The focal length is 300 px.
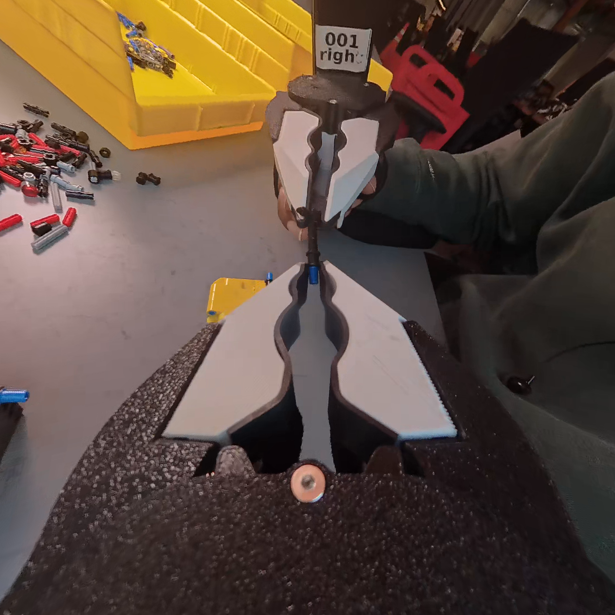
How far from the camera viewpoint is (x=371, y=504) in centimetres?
5.1

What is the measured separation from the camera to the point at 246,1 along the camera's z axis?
48.0 cm

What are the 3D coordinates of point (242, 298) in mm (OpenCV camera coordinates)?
(-47, -7, 218)

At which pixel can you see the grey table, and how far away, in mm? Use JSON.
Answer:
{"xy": [154, 267], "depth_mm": 213}

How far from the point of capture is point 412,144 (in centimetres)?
29.9

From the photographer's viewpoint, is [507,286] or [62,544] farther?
[507,286]

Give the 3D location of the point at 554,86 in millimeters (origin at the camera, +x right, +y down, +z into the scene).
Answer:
(3475, -3126, 3925)

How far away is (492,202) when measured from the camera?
1.035ft

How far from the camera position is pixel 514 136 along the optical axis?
3.937 ft

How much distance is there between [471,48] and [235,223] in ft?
16.744

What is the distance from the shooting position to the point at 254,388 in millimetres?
75

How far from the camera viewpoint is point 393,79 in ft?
3.023

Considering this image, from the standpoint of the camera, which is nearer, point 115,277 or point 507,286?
point 115,277

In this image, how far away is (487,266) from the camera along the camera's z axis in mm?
376

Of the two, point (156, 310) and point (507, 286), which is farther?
point (507, 286)

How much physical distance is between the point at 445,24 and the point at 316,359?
18.125ft

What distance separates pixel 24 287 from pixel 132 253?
61mm

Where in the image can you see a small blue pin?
(312, 275)

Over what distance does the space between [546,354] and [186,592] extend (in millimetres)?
264
